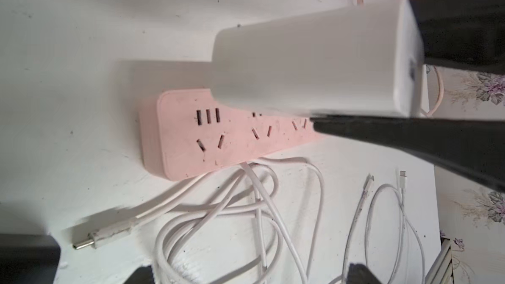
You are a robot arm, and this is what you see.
Looking at the picture, would you say the pink power strip at (x=202, y=135) is left or right of the white charger plug at (x=312, y=65)?
A) left B) right
A
Quick one: is the white charger plug at (x=312, y=65) closer to the lens than the pink power strip at (x=202, y=135), or farther?
A) farther B) closer
B
To get to the white charger plug at (x=312, y=65), what vertical direction in the photo does the pink power strip at (x=202, y=135) need to move in?
A) down B) up
B
